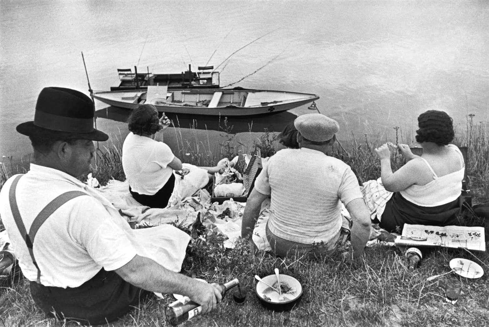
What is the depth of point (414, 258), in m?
2.962
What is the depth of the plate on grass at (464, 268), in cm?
284.8
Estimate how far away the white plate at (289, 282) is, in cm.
266.4
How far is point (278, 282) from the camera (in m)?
2.652
